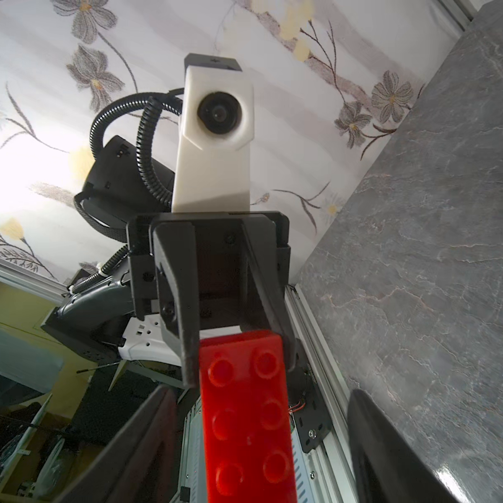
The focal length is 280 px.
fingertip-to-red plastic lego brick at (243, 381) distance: 1 centimetre
